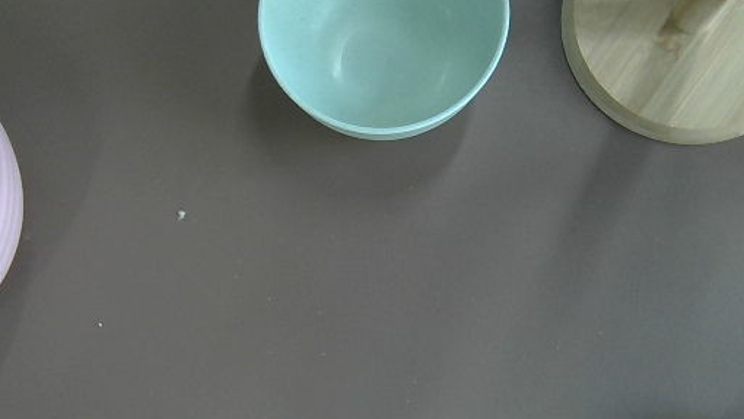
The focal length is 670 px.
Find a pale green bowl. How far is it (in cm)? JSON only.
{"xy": [380, 43], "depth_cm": 40.6}
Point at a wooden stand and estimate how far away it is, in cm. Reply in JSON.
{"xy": [690, 48], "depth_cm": 39.5}
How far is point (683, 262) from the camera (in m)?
0.39
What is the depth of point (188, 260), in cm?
40.8
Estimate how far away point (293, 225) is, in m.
0.41
